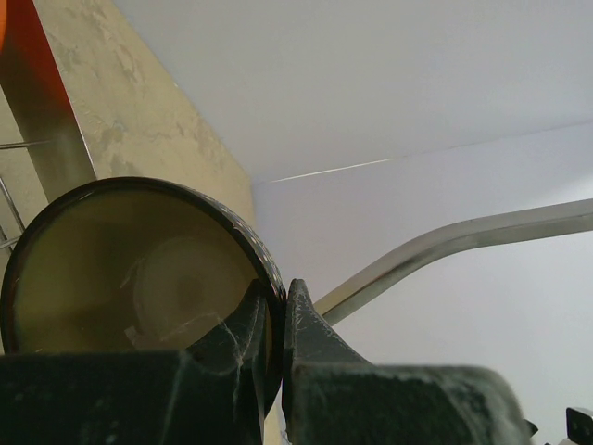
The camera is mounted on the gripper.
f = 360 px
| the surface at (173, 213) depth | 15.0 centimeters. |
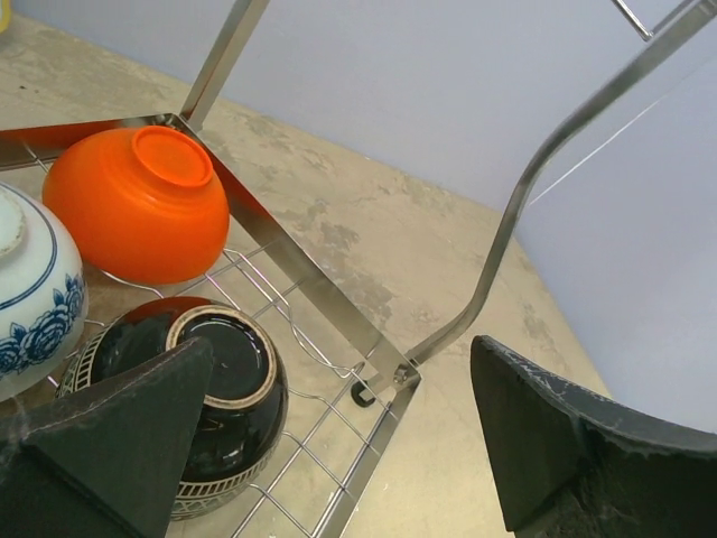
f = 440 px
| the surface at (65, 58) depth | 40.0 centimeters. |
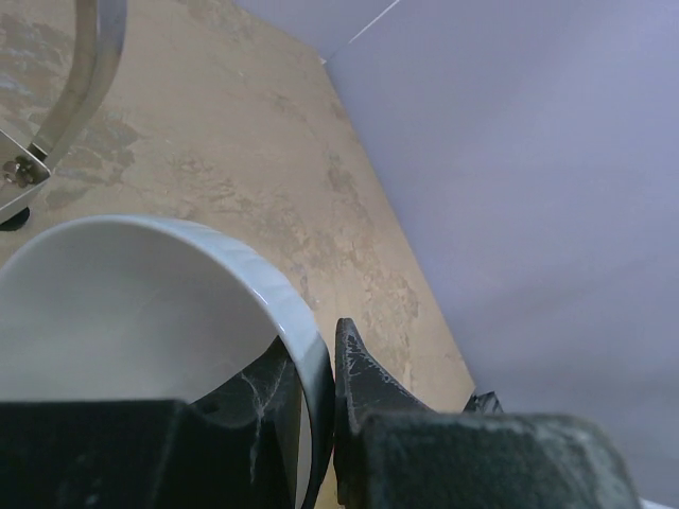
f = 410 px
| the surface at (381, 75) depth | 79.9 centimeters. |
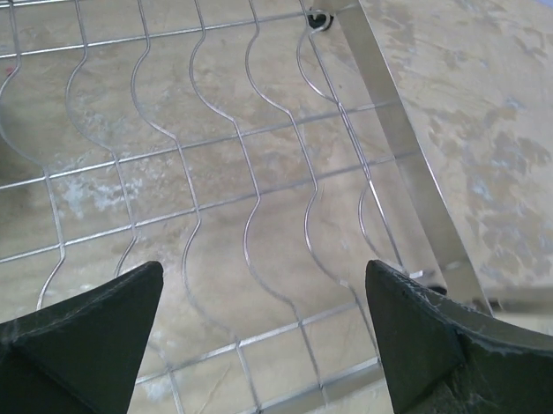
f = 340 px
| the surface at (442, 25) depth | 33.6 centimeters. |
